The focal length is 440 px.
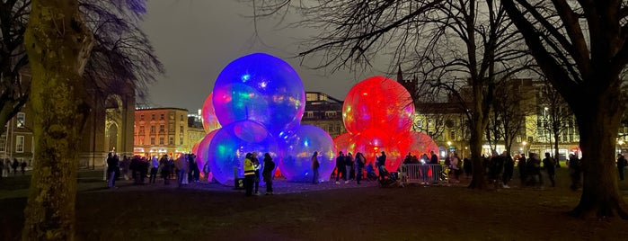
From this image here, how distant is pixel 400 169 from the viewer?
2131 centimetres

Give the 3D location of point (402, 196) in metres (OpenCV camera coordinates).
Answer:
(2.98, 2.57, 15.02)

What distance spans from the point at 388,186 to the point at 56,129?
619 inches

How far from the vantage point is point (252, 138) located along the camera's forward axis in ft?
57.8

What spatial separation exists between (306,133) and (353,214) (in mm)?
9571

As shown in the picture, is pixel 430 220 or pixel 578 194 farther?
pixel 578 194

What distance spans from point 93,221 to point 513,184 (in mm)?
18838

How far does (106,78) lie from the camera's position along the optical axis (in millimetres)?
19078

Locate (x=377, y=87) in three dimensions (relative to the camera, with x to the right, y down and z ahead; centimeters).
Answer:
(352, -181, 2453)

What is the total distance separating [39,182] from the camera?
552cm

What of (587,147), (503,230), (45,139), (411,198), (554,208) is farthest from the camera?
(411,198)

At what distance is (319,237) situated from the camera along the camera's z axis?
7.71 metres

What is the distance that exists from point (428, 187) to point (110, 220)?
13.4 meters

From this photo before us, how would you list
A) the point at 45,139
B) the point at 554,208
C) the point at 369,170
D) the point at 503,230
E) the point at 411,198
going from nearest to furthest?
the point at 45,139
the point at 503,230
the point at 554,208
the point at 411,198
the point at 369,170

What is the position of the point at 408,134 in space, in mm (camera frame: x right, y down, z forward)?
(5843, 863, 27500)

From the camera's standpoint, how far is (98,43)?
16.6 m

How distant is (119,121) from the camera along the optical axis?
58.4m

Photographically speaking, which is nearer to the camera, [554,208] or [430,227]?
[430,227]

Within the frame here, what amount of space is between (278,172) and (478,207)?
1357cm

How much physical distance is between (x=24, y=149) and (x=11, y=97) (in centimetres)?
4901

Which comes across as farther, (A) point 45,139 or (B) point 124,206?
(B) point 124,206

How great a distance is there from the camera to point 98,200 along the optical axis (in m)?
14.4

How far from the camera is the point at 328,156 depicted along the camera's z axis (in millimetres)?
20531
